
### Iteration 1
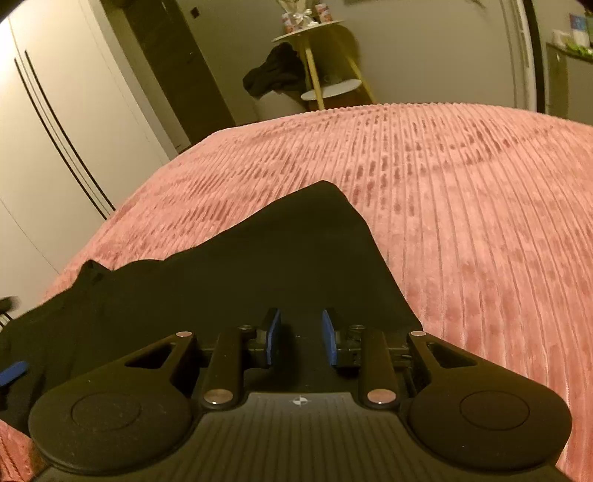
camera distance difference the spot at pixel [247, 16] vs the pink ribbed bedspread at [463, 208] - 1.29 m.
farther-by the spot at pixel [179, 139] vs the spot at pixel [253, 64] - 0.77 m.

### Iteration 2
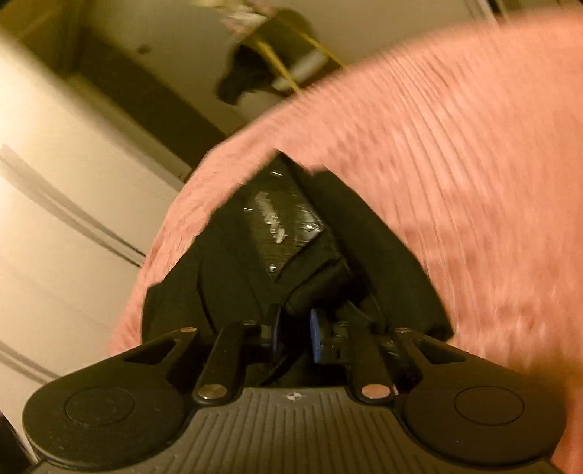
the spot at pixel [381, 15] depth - 1.17 m.
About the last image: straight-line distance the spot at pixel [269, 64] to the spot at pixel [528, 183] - 1.80 m.
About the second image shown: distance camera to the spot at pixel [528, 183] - 0.13 m.
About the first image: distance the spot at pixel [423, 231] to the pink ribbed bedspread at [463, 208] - 0.04 m.
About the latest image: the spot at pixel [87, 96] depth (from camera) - 2.18 m.
